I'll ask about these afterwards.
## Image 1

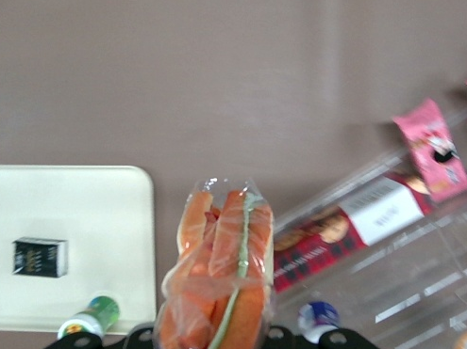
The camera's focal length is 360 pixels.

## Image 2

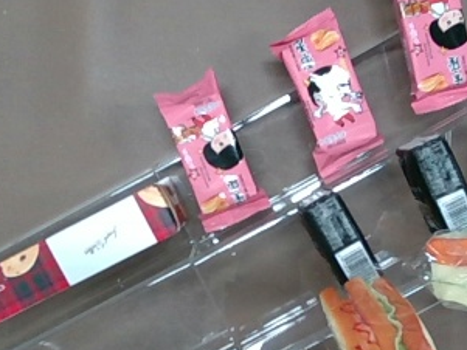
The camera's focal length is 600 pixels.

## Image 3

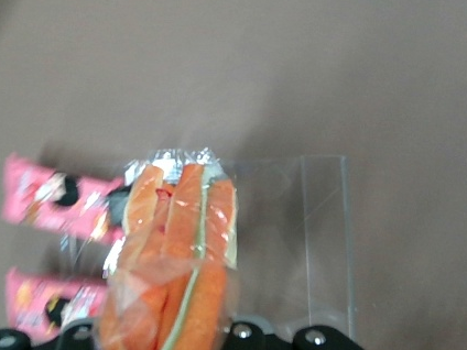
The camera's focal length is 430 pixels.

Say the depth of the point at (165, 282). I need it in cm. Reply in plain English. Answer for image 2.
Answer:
The camera is separated from the point at (165, 282) by 54.5cm.
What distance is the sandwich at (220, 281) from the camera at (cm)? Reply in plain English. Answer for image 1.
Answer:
Seen from the camera, the sandwich at (220, 281) lies at a depth of 11.7cm.
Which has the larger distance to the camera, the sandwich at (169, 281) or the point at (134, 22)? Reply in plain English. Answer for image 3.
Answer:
When the sandwich at (169, 281) and the point at (134, 22) are compared by camera distance, the farther is the point at (134, 22).
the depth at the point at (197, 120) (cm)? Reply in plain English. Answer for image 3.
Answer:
In camera coordinates, the point at (197, 120) has a depth of 42.2cm.
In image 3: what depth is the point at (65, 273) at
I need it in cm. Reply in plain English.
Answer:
The z-distance from the camera to the point at (65, 273) is 43.3cm.
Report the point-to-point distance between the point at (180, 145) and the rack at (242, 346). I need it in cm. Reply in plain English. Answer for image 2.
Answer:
From the point at (180, 145) to the rack at (242, 346) it is 19.7cm.
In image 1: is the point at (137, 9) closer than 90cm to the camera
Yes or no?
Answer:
yes
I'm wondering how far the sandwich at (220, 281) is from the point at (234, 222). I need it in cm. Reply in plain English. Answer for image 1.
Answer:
As the crow flies, the point at (234, 222) to the sandwich at (220, 281) is 2.8cm.
